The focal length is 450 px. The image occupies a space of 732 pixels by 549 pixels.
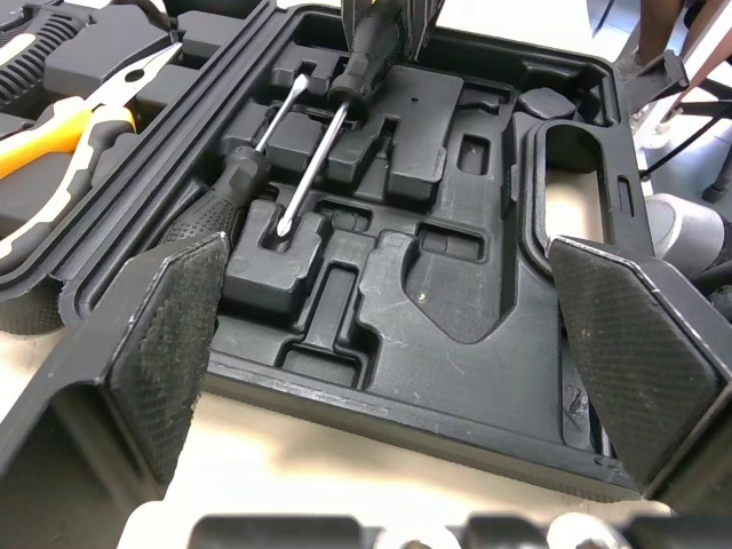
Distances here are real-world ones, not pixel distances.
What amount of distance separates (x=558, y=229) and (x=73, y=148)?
0.22 metres

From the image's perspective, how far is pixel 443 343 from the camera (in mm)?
146

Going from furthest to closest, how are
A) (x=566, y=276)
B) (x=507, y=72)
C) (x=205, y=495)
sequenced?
(x=507, y=72), (x=205, y=495), (x=566, y=276)

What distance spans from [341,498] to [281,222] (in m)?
0.10

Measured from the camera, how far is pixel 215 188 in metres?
0.18

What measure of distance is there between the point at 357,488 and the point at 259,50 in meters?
0.20

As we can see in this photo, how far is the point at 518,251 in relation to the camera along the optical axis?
6.83 inches

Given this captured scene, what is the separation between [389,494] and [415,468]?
0.01m

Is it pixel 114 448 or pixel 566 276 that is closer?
pixel 114 448

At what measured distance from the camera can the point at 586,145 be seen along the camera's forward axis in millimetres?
214

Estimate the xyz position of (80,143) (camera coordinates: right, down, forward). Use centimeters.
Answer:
(-11.4, -5.2, 17.8)

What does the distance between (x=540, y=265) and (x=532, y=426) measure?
2.42 inches

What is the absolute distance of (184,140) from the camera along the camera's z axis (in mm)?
180

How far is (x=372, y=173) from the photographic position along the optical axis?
0.670 feet

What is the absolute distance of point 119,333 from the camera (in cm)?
6.0

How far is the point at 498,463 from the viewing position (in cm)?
12.9

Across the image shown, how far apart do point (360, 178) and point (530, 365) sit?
107 mm

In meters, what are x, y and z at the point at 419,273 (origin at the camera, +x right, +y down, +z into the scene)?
(0.021, 0.000, 0.177)

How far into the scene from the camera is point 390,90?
0.23 meters

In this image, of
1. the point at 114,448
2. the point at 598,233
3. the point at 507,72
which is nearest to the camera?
the point at 114,448

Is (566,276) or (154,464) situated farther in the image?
(566,276)

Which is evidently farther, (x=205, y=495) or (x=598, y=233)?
(x=598, y=233)

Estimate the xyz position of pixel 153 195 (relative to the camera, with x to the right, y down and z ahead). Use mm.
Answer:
(-78, -29, 165)
